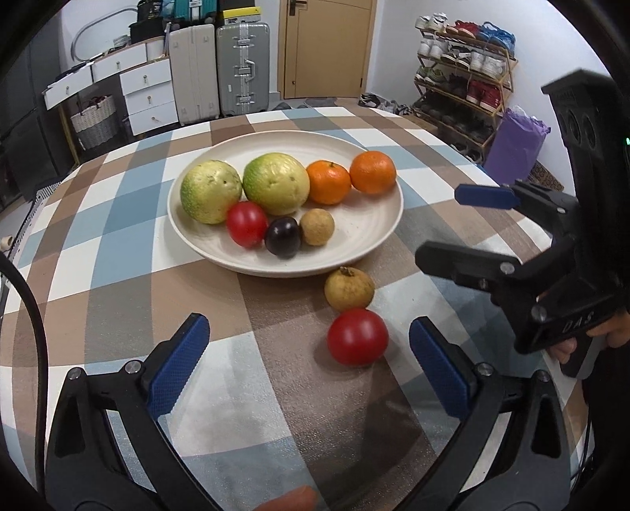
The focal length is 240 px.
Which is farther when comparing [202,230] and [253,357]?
[202,230]

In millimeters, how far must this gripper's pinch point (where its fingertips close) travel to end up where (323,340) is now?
38

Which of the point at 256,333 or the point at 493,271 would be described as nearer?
the point at 493,271

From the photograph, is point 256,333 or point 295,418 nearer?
point 295,418

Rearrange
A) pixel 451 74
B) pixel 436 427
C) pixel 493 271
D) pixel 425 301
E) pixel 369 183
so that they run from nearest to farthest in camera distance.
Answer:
pixel 493 271 < pixel 436 427 < pixel 425 301 < pixel 369 183 < pixel 451 74

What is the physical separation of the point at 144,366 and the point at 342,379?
0.114m

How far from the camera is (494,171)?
121.0 cm

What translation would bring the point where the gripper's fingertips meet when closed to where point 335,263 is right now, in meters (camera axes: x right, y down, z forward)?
(0.018, -0.023, 0.027)

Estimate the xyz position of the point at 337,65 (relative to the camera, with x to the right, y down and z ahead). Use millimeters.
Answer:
(360, -2230, 2367)

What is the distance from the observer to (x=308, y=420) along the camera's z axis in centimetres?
11.5

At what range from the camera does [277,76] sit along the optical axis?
224.5 cm

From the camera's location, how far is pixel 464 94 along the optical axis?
1.221m

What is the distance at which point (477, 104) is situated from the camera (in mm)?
1149

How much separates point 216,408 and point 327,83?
3.251 m

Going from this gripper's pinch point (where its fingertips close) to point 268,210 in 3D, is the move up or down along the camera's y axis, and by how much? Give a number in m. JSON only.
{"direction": "up", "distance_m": 0.064}

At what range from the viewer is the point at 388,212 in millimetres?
220

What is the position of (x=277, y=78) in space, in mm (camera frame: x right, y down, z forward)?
(-352, -1918, 2275)

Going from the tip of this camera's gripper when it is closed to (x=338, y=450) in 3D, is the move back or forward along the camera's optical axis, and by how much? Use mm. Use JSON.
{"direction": "back", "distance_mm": 28}

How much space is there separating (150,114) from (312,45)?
196.7 centimetres

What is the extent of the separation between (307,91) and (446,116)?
1.778 metres

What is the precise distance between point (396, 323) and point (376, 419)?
0.237ft

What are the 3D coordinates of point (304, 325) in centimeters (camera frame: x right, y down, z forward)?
(-0.2, 5.5, 15.9)

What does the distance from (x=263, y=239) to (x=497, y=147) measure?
170.1 centimetres

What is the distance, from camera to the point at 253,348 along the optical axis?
0.145m

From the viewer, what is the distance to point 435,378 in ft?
0.251

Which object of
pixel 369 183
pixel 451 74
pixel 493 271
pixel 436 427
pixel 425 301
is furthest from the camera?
pixel 451 74

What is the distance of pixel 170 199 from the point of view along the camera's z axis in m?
0.193
